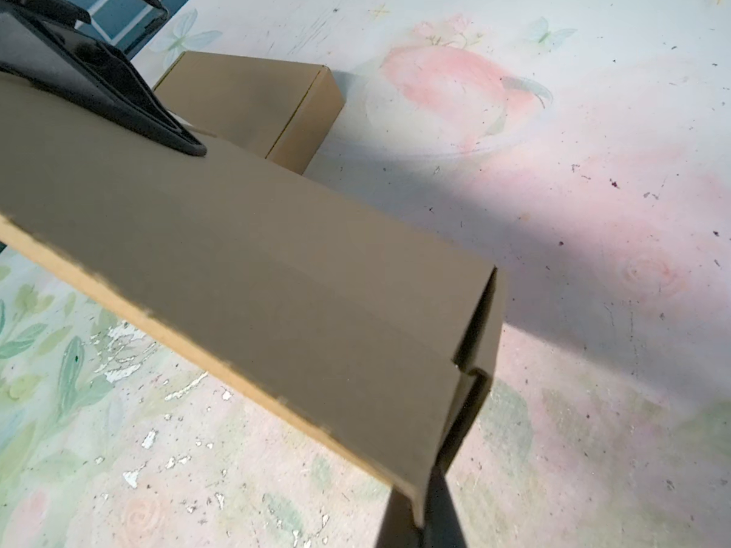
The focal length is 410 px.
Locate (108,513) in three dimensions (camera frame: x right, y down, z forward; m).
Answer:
(-0.175, 0.155, 0.317)

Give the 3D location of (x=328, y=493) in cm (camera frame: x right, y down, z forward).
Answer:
(-2.1, 12.7, 26.6)

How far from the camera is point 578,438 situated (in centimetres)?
22.6

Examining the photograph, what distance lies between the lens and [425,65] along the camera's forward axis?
1.307 feet

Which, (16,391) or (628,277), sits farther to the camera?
(16,391)

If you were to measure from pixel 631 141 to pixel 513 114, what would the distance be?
0.096 meters

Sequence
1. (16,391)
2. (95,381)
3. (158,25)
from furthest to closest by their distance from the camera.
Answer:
(158,25) > (16,391) > (95,381)

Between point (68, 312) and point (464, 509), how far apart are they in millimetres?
390

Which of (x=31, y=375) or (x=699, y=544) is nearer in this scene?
(x=699, y=544)

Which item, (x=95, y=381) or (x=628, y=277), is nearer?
(x=628, y=277)

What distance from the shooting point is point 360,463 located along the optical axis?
83mm

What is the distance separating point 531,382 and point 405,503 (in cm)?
19.2

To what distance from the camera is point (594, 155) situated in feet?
0.964

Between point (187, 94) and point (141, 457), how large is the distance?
1.039 feet

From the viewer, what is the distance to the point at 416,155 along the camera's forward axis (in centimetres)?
35.4

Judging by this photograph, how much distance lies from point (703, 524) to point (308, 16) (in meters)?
0.570

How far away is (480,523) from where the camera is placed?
228 millimetres

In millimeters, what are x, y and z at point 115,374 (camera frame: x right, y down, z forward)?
(-201, 76, 368)

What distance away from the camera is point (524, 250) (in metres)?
0.283

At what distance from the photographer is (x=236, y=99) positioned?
15.95 inches

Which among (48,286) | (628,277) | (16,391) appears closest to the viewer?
(628,277)

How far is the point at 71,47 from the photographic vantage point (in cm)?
20.1

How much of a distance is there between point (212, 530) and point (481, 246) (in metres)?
0.252
